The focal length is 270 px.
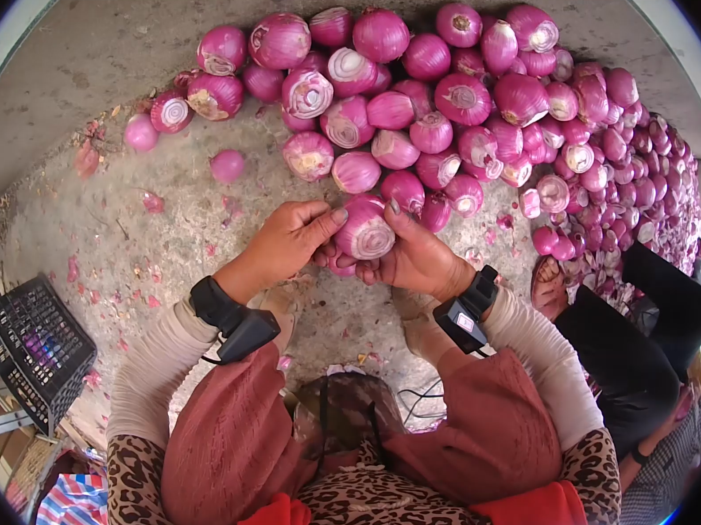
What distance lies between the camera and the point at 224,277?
239 mm

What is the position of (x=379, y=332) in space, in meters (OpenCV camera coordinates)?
(0.062, 0.147, 0.555)

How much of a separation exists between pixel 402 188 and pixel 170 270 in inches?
18.52

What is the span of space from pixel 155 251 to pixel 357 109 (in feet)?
1.51

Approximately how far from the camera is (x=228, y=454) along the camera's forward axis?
160mm

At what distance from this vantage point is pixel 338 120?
354 mm

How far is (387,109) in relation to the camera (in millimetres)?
346

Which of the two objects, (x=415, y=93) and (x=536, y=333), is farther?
(x=415, y=93)

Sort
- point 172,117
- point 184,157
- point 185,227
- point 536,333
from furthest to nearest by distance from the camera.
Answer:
point 185,227
point 184,157
point 172,117
point 536,333

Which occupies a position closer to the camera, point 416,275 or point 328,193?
point 416,275

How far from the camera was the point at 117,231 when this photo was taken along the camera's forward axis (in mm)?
421

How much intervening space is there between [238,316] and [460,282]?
0.24 m

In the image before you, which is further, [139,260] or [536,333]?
[139,260]

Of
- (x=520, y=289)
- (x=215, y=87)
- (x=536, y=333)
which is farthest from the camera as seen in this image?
(x=520, y=289)

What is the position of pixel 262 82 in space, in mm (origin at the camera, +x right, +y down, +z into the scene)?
(-134, -277, 335)

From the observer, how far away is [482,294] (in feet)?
0.93

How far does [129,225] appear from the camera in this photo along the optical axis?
1.386ft

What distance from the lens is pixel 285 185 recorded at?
44.5 centimetres

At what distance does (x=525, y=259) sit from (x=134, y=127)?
0.85 m

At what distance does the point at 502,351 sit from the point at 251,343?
0.935 ft

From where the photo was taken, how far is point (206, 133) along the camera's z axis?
39.7 cm

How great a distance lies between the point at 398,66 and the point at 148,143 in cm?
46.2

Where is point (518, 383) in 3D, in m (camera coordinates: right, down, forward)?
(0.179, 0.130, 0.229)
